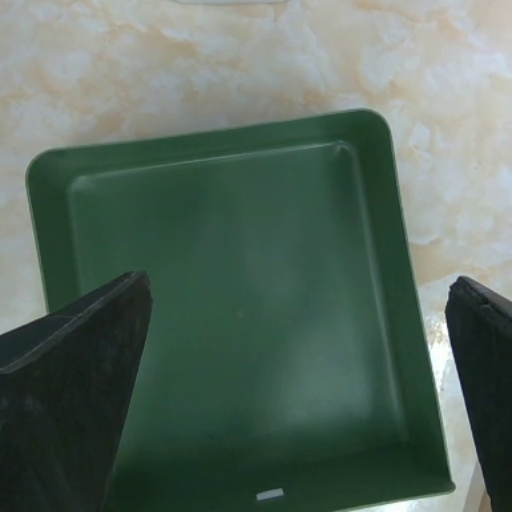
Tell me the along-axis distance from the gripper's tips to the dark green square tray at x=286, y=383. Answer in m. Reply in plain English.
0.045 m in the pointing direction.
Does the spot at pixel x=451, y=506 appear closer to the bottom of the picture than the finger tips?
Yes.
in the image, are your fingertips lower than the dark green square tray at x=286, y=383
No.
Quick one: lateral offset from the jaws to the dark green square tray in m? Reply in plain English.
Roughly 0.004 m left.
